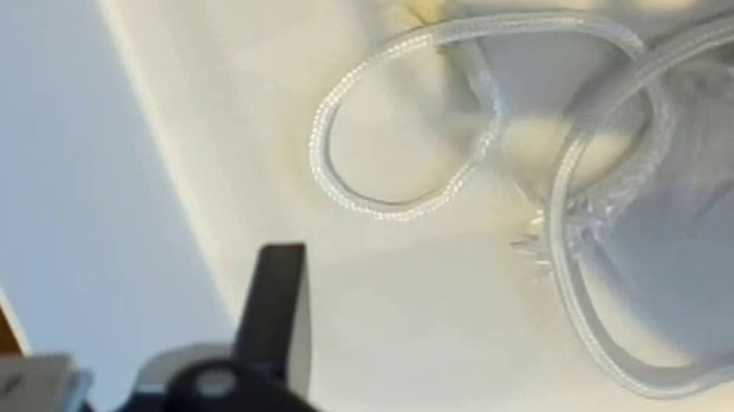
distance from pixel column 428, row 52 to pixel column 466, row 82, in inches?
roughly 0.6in
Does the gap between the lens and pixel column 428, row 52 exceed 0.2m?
yes
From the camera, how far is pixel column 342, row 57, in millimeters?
roughly 320mm
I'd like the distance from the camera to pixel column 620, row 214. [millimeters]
roughly 315mm
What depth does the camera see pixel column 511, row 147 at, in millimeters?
roughly 316mm
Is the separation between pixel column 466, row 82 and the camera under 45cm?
yes
